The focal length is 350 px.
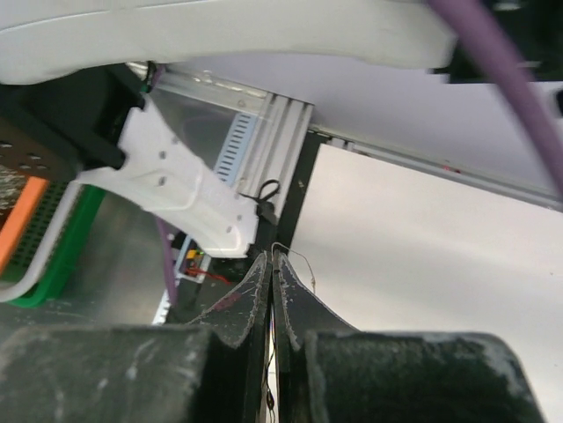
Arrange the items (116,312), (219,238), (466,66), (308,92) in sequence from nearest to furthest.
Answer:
(466,66) → (219,238) → (116,312) → (308,92)

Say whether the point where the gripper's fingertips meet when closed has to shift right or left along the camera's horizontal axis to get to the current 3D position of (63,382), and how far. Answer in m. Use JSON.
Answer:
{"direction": "left", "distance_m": 0.016}

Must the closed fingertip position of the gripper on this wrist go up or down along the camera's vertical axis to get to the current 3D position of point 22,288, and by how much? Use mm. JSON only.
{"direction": "down", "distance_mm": 64}

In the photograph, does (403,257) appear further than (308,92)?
No

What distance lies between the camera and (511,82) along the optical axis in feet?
0.30

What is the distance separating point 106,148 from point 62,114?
0.03 metres

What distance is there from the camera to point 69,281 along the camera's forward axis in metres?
0.50

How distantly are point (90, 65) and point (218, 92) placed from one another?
0.52m

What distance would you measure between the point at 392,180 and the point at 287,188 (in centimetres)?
18.5

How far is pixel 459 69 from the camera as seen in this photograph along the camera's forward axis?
10.1cm

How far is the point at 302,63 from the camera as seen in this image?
553 mm

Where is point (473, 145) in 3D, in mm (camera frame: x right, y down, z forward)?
(343, -122, 610)

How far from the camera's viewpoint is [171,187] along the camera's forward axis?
27.0cm

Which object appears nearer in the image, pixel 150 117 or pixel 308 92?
pixel 150 117

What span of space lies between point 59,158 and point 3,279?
0.31 m

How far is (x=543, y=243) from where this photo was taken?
57.1cm

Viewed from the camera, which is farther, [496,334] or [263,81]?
[263,81]

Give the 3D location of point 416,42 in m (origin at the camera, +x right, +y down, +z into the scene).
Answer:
(0.038, -0.048, 0.096)

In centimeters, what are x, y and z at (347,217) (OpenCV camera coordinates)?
(10.9, 0.5, 56.6)

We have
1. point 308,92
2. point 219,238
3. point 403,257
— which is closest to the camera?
point 219,238

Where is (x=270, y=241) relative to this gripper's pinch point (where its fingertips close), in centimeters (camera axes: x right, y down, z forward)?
(-0.9, 1.2, 26.6)

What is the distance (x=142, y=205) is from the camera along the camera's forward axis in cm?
28.5

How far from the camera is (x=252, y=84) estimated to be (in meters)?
0.63

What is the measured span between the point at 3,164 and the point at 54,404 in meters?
0.23

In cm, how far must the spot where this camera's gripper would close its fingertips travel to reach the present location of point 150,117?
15.6

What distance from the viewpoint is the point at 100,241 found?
1.706 ft

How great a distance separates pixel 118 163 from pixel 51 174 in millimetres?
38
